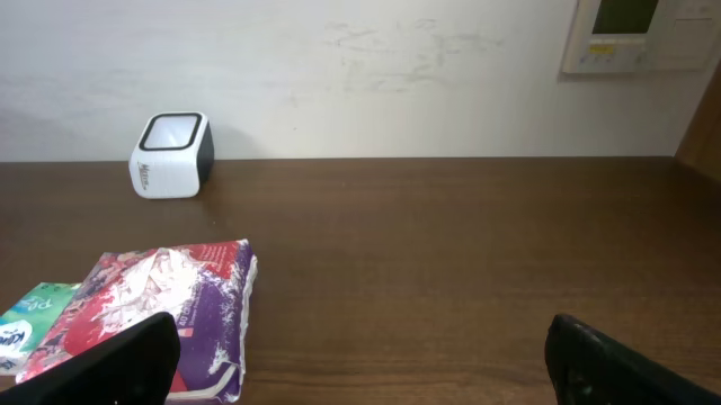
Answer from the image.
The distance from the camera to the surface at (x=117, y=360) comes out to 7.3 centimetres.
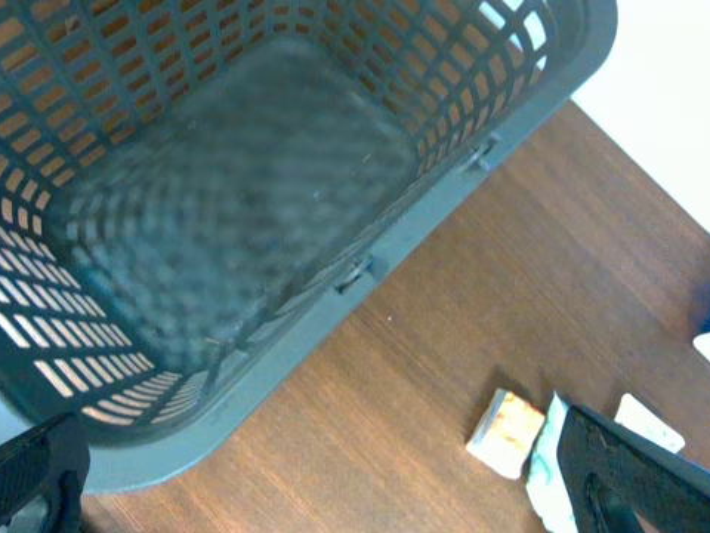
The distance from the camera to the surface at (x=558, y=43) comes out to 32.3 centimetres.
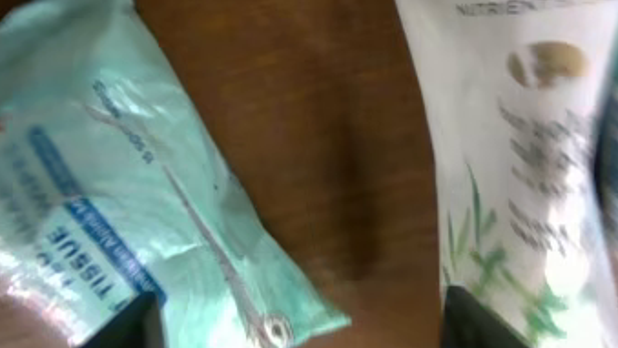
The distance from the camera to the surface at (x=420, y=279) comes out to 18.9 centimetres.
